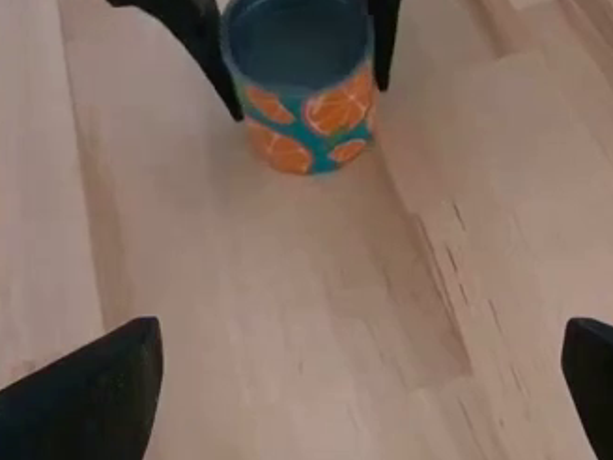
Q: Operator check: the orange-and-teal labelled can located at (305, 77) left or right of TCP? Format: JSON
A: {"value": "left"}
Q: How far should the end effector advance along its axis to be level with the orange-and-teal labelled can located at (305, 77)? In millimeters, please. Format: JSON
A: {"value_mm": 150}
